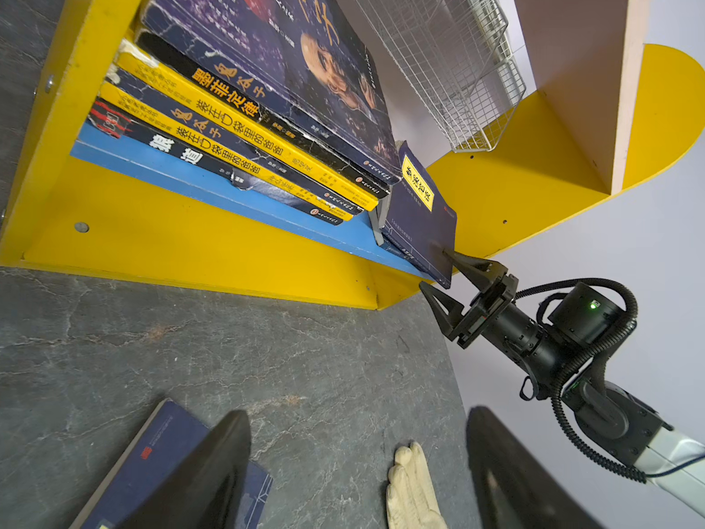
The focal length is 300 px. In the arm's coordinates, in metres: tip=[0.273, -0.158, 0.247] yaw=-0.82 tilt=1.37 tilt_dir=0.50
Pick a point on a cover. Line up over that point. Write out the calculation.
Cover: at (418, 227)
Spot straight below the gripper: (92, 511)
Gap right in the image: about 0.194 m
Gap up in the image: about 0.296 m
Image right, in the arm's axes = (cos(yaw), sin(yaw)) = (cos(-0.82), sin(-0.82)) = (0.682, -0.731)
Image up, in the arm's axes = (-sin(yaw), cos(yaw)) = (0.731, 0.682)
Move = gap right * image right + gap up * image up = 0.194 * (0.682, -0.731) + 0.296 * (0.731, 0.682) = (0.349, 0.060) m
New position = tip + move = (0.273, -0.158) + (0.349, 0.060) = (0.622, -0.098) m
Distance to move = sqrt(0.349^2 + 0.060^2) = 0.354 m
Lined up before the move (within 0.02 m)? 0.354 >= 0.02, so no
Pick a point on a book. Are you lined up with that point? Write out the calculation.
Book: at (171, 434)
Spot straight below the gripper: (92, 511)
Gap right in the image: about 0.030 m
Gap up in the image: about 0.046 m
Image right, in the arm's axes = (cos(yaw), sin(yaw)) = (cos(-0.82), sin(-0.82)) = (0.682, -0.731)
Image up, in the arm's axes = (-sin(yaw), cos(yaw)) = (0.731, 0.682)
Move = gap right * image right + gap up * image up = 0.030 * (0.682, -0.731) + 0.046 * (0.731, 0.682) = (0.054, 0.009) m
New position = tip + move = (0.273, -0.158) + (0.054, 0.009) = (0.327, -0.149) m
Distance to move = sqrt(0.054^2 + 0.009^2) = 0.055 m
Lined up (within 0.02 m)? 0.055 >= 0.02, so no
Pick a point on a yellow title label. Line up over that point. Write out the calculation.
Yellow title label: at (199, 97)
Spot straight below the gripper: (92, 511)
Gap right in the image: about -0.085 m (as if seen from straight overhead; perspective puts the point's pixel right of the landing spot)
Gap up in the image: about 0.145 m
Image right, in the arm's axes = (cos(yaw), sin(yaw)) = (cos(-0.82), sin(-0.82)) = (0.682, -0.731)
Image up, in the arm's axes = (-sin(yaw), cos(yaw)) = (0.731, 0.682)
Move = gap right * image right + gap up * image up = -0.085 * (0.682, -0.731) + 0.145 * (0.731, 0.682) = (0.048, 0.161) m
New position = tip + move = (0.273, -0.158) + (0.048, 0.161) = (0.321, 0.003) m
Distance to move = sqrt(0.048^2 + 0.161^2) = 0.168 m
Lined up before the move (within 0.02 m)? 0.168 >= 0.02, so no
